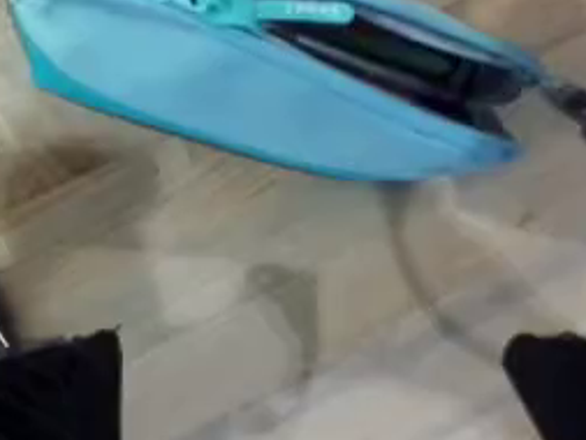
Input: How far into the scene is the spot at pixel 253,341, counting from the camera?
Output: around 0.425 m
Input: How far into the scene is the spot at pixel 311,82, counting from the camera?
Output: around 0.332 m
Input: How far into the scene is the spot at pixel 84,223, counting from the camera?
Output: around 0.395 m
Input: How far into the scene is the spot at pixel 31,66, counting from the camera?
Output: around 0.381 m
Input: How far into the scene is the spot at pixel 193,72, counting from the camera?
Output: around 0.340 m
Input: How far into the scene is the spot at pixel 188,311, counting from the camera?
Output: around 0.413 m
